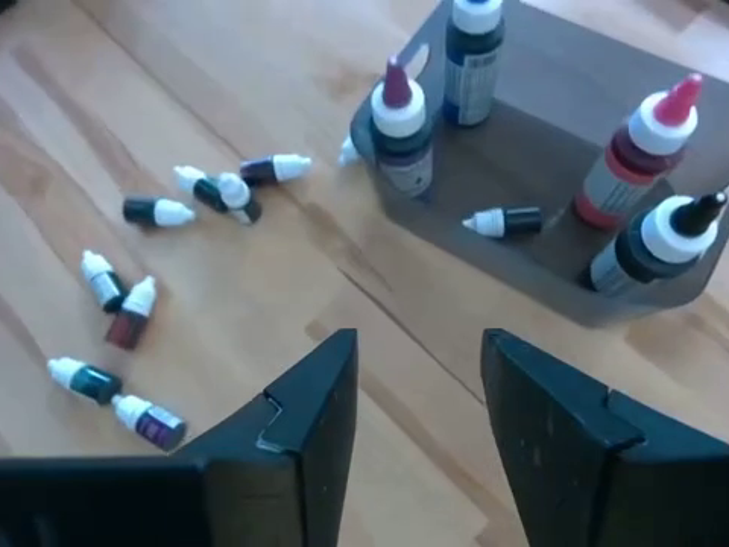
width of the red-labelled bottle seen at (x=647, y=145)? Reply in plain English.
The red-labelled bottle seen at (x=647, y=145) is roughly 1.3in across.
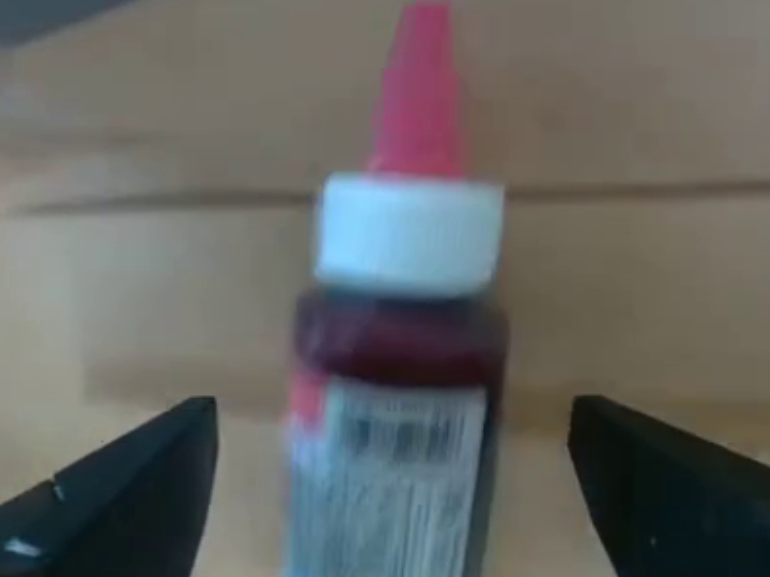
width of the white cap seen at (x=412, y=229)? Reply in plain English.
The white cap seen at (x=412, y=229) is roughly 0.6in across.
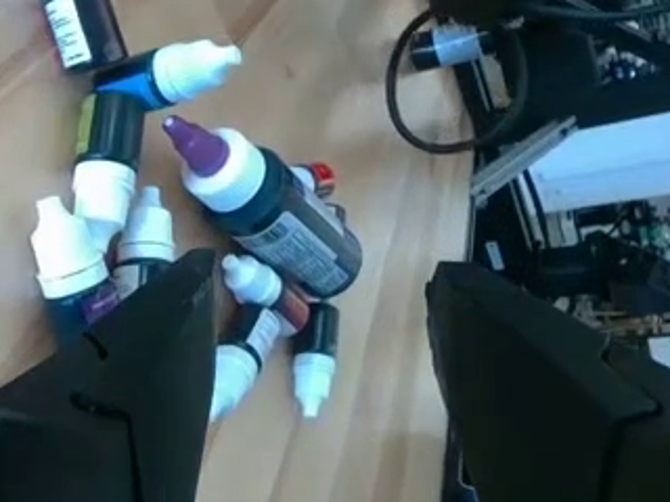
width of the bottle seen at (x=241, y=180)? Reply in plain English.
The bottle seen at (x=241, y=180) is roughly 1.1in across.
